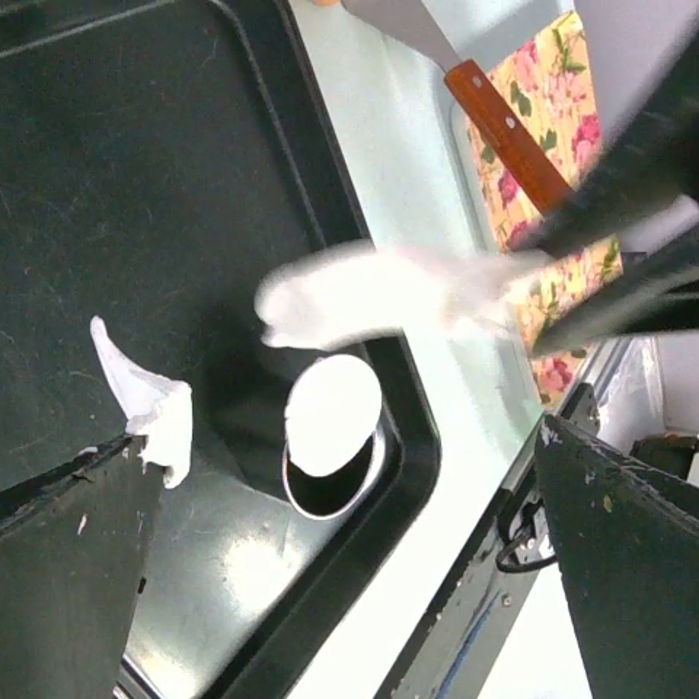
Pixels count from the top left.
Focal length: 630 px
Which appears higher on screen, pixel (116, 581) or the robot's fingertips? the robot's fingertips
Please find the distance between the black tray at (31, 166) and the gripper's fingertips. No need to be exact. roughly 18 cm
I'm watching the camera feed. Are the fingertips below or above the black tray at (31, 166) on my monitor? below
